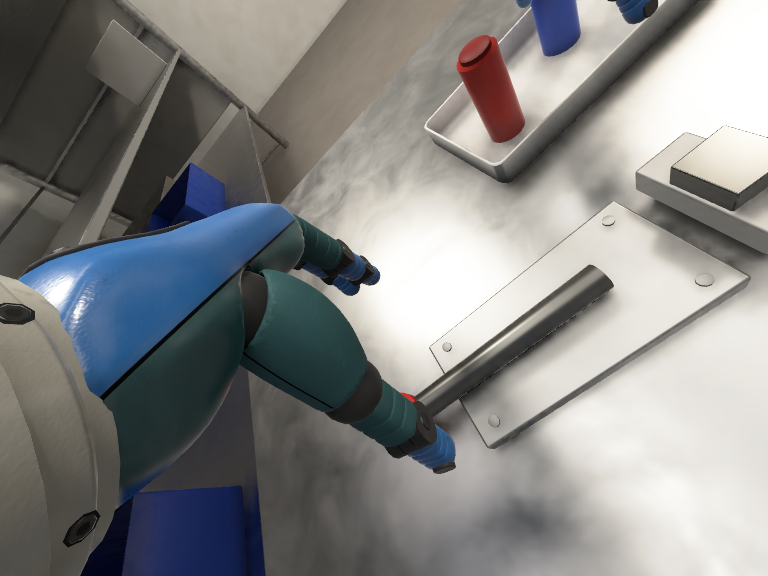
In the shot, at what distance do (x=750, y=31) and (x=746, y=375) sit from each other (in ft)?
0.832

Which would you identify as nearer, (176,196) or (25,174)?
(176,196)

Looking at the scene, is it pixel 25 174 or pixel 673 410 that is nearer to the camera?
pixel 673 410

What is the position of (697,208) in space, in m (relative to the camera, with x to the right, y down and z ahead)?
(0.185, -0.047, 0.185)

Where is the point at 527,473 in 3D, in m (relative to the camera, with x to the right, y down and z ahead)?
(0.094, 0.122, 0.205)

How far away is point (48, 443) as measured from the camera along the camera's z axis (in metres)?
0.038

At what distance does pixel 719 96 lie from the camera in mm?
224

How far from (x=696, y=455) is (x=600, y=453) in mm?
43

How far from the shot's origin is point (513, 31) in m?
0.347

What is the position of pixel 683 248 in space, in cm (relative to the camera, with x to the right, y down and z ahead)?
(18.4, -2.4, 19.2)

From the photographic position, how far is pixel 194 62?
7.768 feet

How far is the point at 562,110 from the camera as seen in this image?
0.889ft

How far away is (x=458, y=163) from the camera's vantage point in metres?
0.356

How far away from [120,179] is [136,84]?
2.108 metres

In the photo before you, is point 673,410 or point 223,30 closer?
point 673,410

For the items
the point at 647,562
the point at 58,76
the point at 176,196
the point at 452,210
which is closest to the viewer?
the point at 647,562

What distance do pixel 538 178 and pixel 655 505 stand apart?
0.247 m

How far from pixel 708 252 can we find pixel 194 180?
7.016ft

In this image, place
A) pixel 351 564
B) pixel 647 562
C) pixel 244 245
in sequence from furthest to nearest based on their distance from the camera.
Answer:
pixel 351 564 > pixel 647 562 > pixel 244 245

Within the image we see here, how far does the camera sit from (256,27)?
3.602m

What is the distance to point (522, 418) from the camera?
0.208 m

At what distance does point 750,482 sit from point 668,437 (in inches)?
1.24

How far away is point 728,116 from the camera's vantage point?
21.5 centimetres
